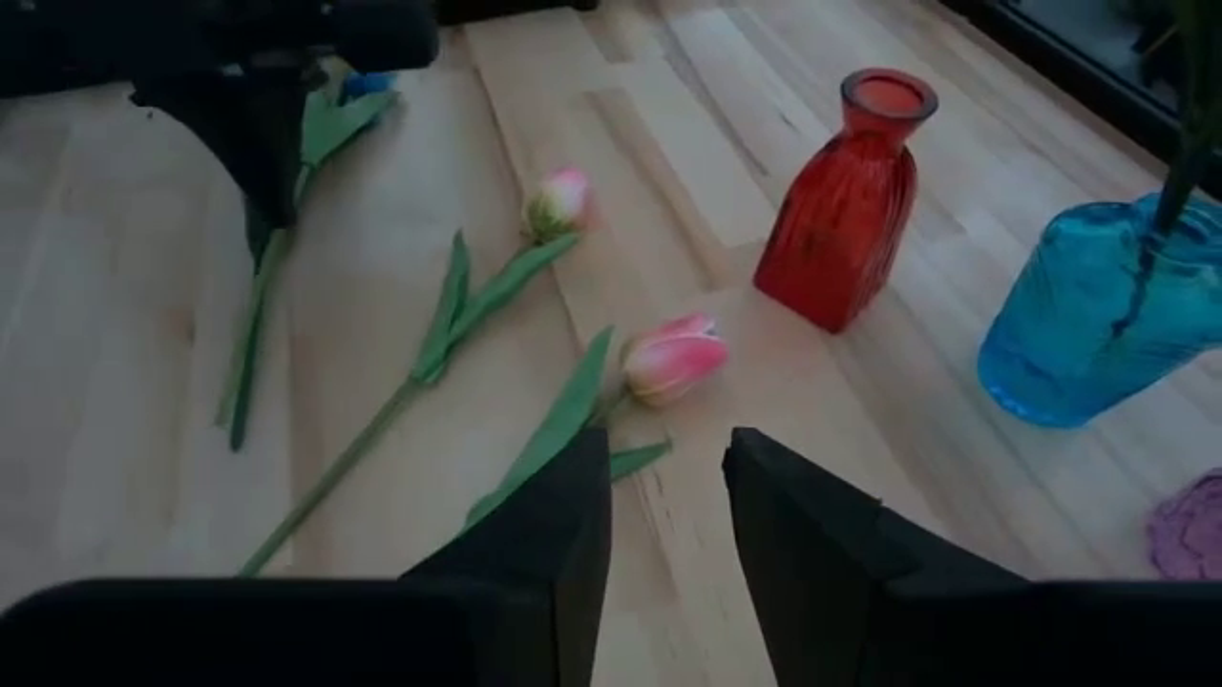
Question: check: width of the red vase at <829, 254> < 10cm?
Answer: Yes.

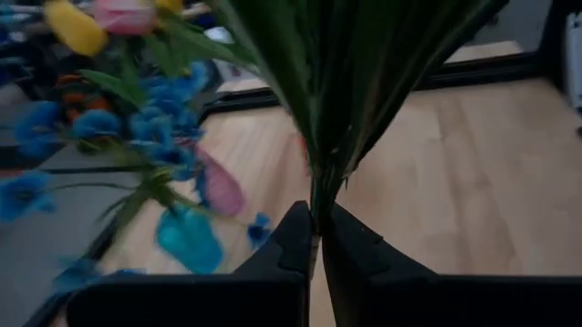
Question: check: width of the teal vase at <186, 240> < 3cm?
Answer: No.

